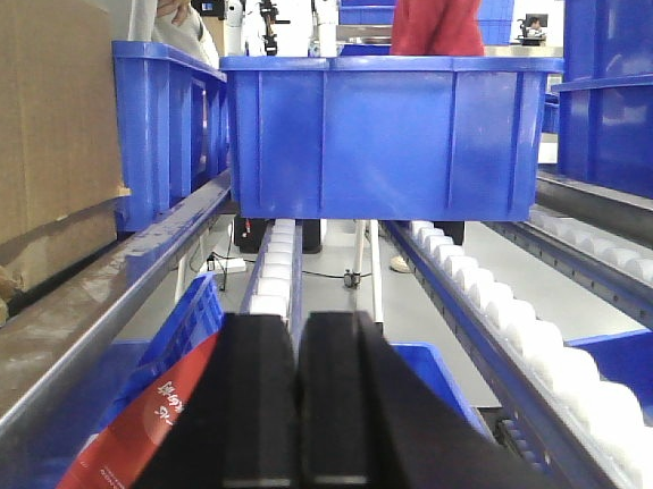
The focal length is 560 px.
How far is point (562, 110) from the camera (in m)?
0.942
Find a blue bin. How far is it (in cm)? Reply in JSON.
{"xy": [388, 137], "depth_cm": 58.9}
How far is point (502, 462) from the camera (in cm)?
7.0
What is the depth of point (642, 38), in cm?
75.6
